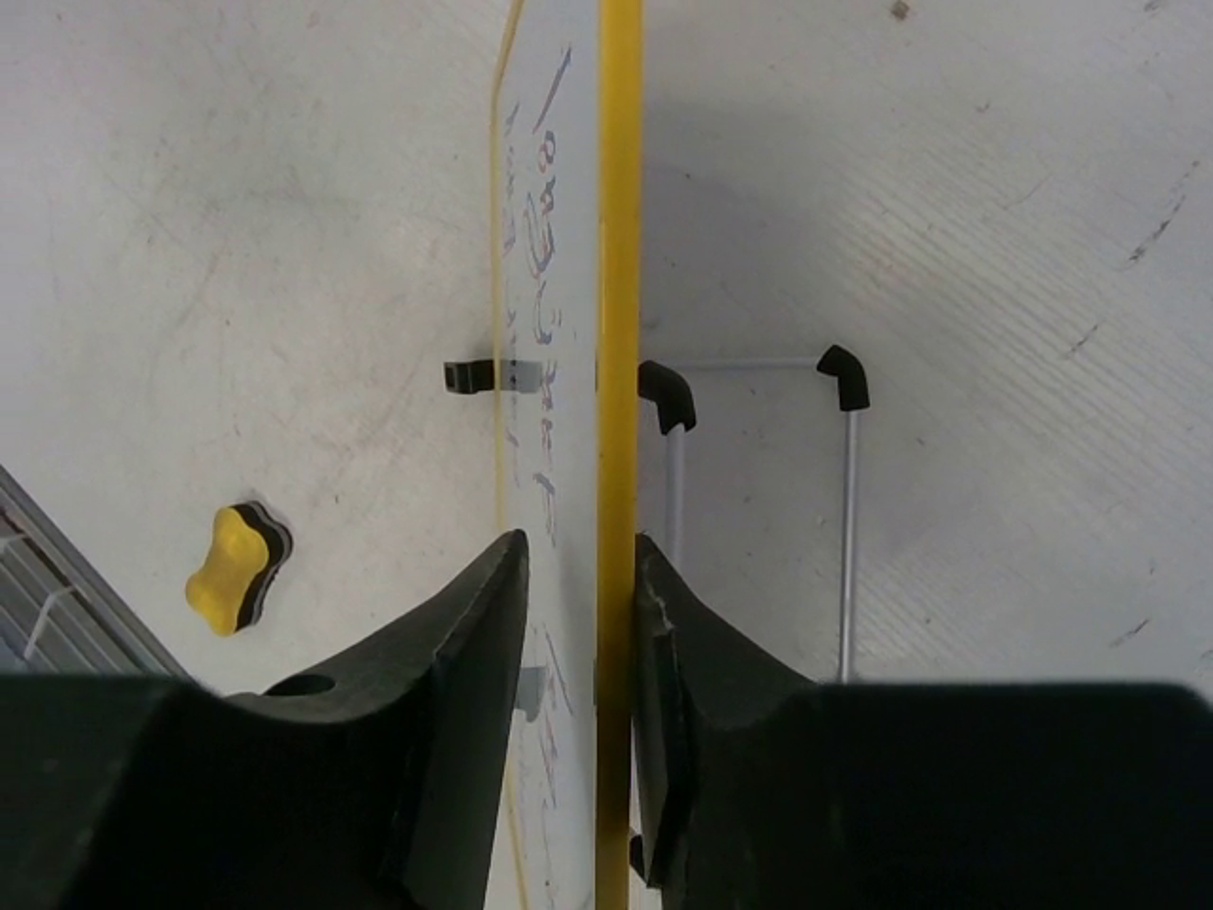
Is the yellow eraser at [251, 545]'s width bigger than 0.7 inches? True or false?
true

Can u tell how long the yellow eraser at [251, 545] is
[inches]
3

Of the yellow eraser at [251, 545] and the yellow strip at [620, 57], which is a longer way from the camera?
yellow eraser

